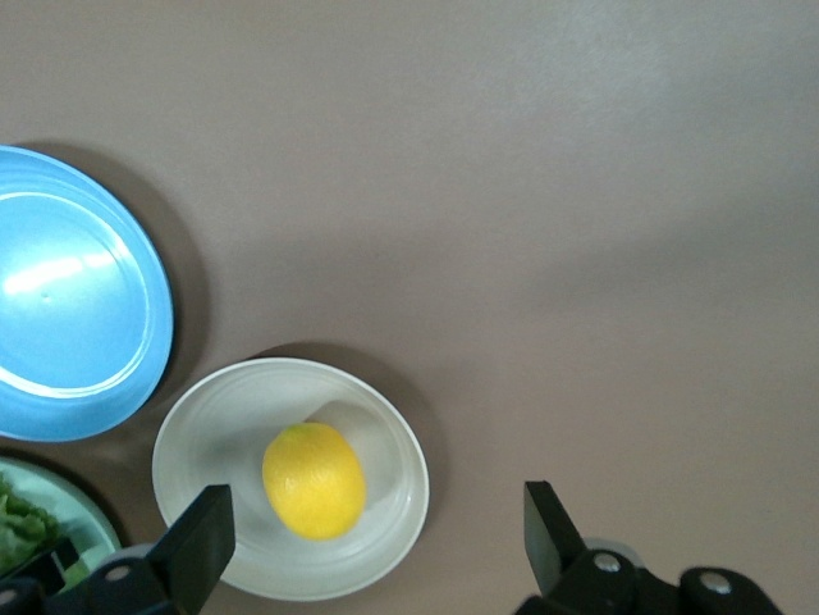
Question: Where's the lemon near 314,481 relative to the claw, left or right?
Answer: left

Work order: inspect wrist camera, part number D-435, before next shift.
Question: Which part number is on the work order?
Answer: The part number is D-435.

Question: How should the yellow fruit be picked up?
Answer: Gently, gripping both sides.

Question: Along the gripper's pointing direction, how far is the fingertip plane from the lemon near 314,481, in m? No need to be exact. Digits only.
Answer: 0.13

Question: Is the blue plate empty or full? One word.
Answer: Empty

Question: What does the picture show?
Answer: A gripper is over a plain grayish-brown surface with a blue plate, a white dish holding a lemon, and a pale green dish with something leafy and green.

